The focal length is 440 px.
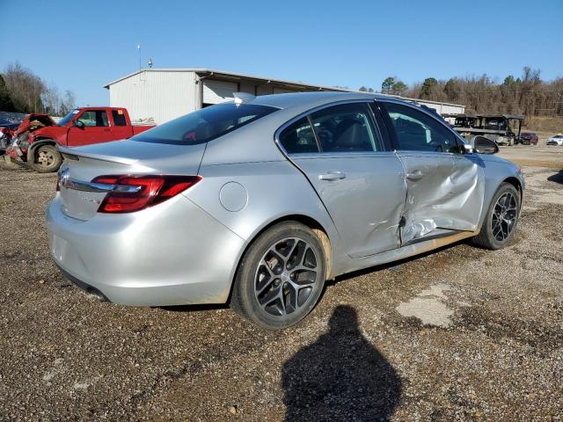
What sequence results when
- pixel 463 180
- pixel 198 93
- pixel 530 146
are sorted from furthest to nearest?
1. pixel 530 146
2. pixel 198 93
3. pixel 463 180

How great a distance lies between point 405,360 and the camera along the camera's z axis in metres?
2.57

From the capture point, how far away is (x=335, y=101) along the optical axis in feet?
10.9

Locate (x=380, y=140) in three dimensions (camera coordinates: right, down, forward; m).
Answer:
(0.78, -0.56, 3.47)

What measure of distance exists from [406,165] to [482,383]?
174cm

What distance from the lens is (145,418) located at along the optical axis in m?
2.08

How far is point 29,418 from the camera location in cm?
204

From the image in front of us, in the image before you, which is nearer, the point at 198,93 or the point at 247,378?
the point at 247,378

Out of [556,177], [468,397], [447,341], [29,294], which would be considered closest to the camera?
[468,397]

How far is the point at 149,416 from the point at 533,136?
170 feet

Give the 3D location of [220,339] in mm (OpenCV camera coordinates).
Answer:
(-391, 824, 2803)

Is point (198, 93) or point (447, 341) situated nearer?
point (447, 341)

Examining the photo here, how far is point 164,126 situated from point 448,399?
106 inches

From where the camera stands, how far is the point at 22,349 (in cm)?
263

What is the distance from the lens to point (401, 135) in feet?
12.0

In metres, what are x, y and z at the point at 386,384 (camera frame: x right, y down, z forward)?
(0.56, 0.93, 2.35)

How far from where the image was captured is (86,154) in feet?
8.61

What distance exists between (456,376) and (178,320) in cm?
181

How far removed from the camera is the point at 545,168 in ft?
51.8

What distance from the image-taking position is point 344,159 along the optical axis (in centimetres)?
314

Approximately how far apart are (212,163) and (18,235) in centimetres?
383

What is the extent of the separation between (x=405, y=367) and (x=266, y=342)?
846mm
